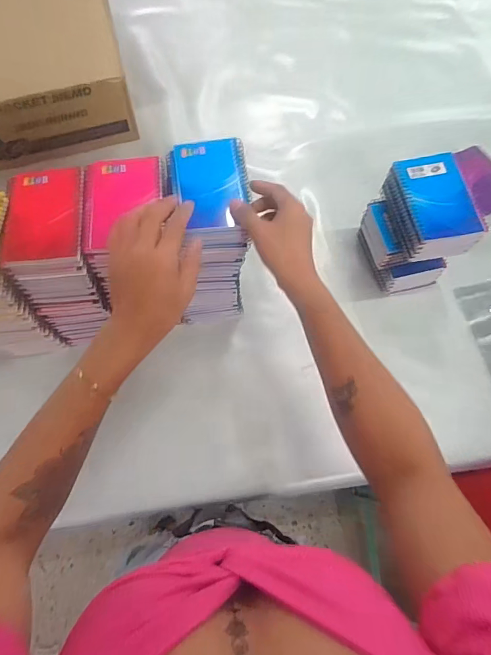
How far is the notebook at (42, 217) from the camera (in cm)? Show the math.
Opposite edges: (44, 170), (44, 264)
Actual size ≈ 11.4 cm
Size in the image = 264 - 170 = 94 px
Focal length ≈ 410 px
Depth = focal length · actual size / size in the image = 410 · 11.4 / 94 = 49.7 cm
